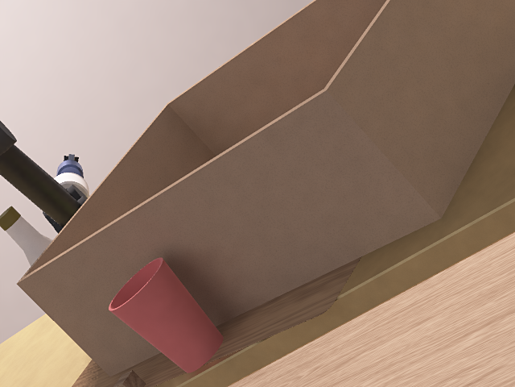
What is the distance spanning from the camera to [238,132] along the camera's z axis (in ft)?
6.41

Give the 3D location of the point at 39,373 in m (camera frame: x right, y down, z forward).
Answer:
(-0.328, 0.270, 2.068)

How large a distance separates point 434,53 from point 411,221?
18.7 centimetres

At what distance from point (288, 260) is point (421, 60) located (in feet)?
0.84

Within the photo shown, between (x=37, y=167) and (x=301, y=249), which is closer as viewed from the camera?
(x=301, y=249)

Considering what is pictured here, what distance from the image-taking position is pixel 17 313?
4.93 meters

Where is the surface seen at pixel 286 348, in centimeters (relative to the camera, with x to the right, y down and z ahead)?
(3.0, 16.2, 144.0)

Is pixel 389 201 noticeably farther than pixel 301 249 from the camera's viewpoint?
No

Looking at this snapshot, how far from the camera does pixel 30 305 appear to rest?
4.95 m

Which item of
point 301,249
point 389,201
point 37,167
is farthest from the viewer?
point 37,167

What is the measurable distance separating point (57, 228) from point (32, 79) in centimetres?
311.3

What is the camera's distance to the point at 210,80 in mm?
1912

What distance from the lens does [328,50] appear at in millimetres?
1786

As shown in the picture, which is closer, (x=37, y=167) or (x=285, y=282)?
(x=285, y=282)

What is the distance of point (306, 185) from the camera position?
139.0cm

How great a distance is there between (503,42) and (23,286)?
0.66 m

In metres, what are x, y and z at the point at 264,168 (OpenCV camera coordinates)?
(0.007, -0.025, 1.402)

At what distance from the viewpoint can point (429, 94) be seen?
1394 millimetres

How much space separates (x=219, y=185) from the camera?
4.748 ft

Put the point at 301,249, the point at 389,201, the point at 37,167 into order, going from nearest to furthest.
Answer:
the point at 389,201 < the point at 301,249 < the point at 37,167

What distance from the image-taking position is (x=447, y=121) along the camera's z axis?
1.40 metres

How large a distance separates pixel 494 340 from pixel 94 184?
7.473ft

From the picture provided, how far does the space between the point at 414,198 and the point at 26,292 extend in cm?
60.1
